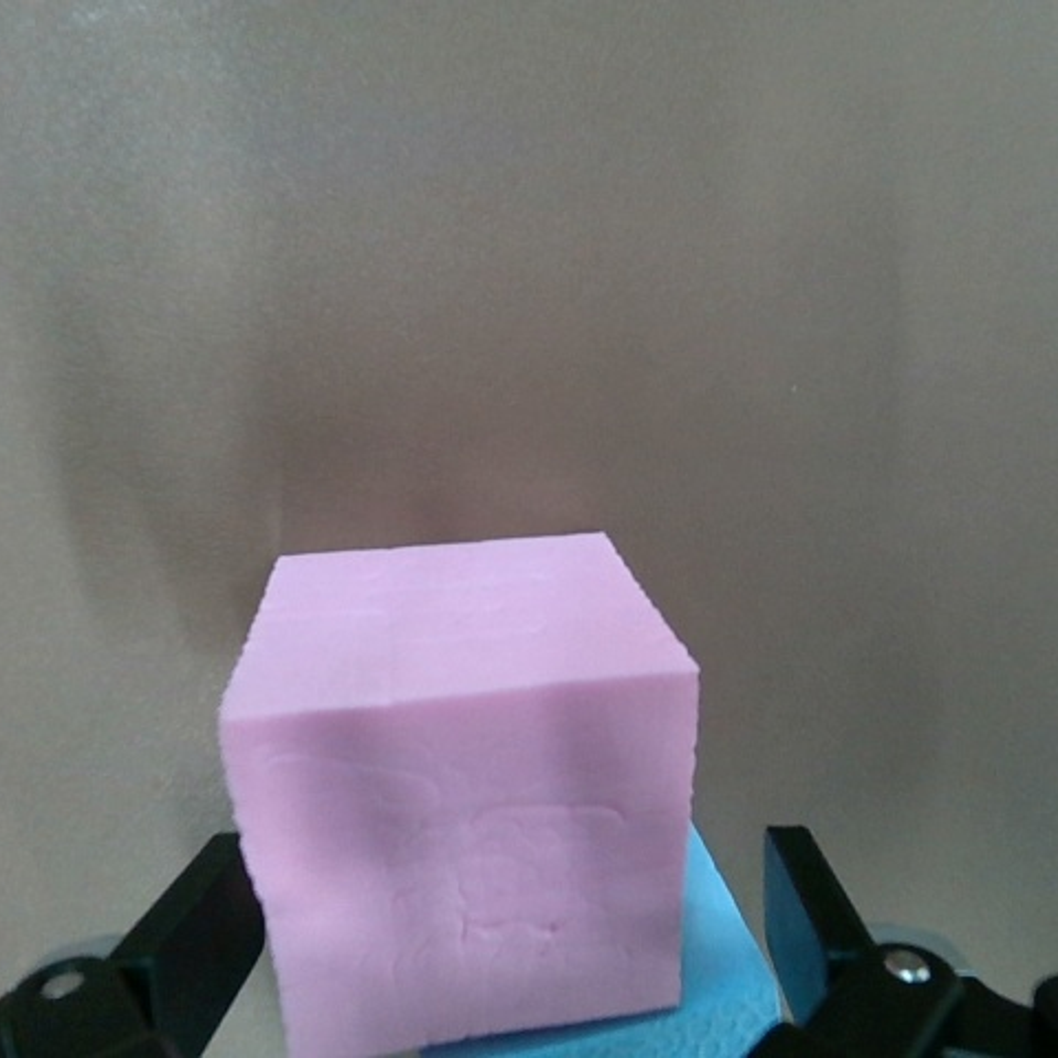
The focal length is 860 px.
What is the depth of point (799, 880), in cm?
12.7
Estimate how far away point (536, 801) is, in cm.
11.2
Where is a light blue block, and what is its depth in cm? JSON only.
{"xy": [728, 1008], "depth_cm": 13.6}
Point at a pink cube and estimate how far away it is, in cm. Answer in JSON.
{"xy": [459, 721], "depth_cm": 10.6}
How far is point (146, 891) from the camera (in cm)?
17.4
